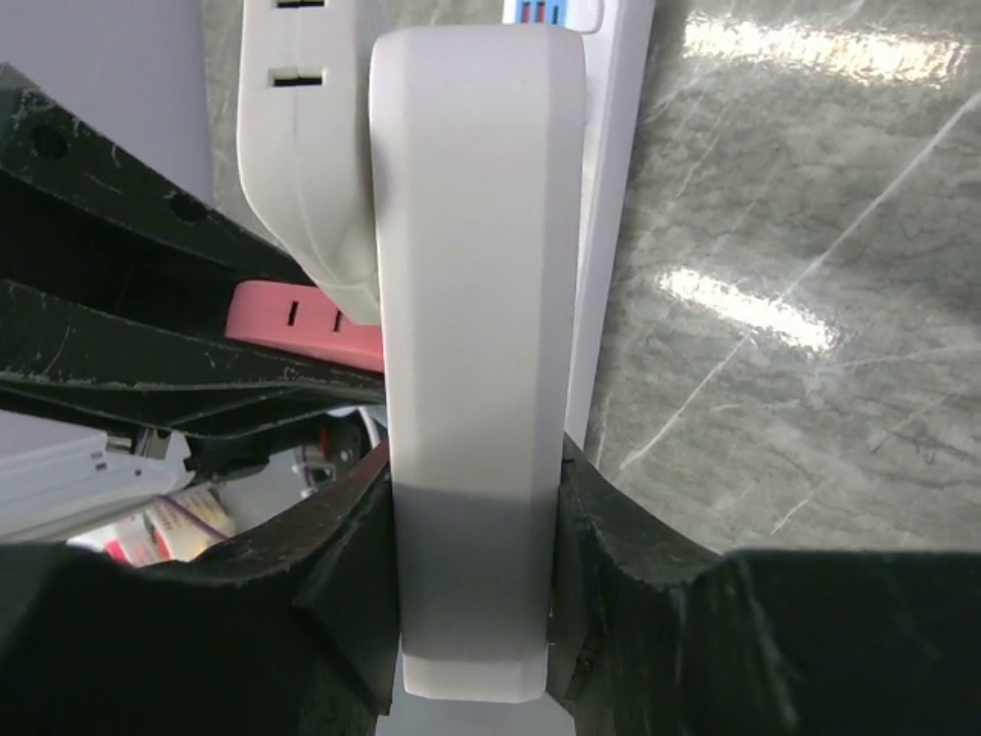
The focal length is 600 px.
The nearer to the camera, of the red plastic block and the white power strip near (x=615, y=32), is the red plastic block.
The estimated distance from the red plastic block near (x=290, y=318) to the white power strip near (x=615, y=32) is 8.3 in.
